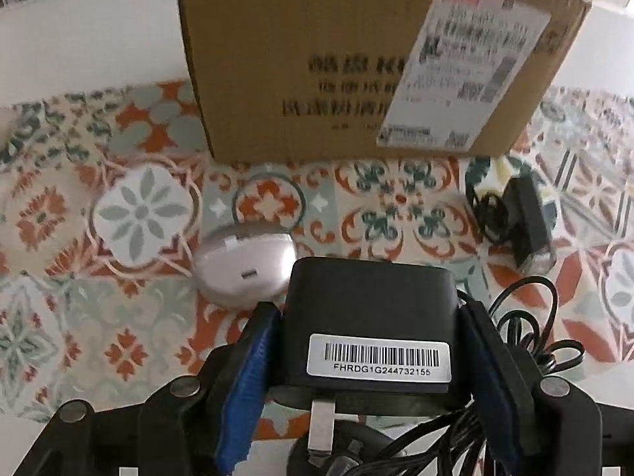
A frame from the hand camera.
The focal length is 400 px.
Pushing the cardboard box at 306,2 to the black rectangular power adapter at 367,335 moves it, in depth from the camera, closer
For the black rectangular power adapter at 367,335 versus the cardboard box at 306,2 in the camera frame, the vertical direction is down.
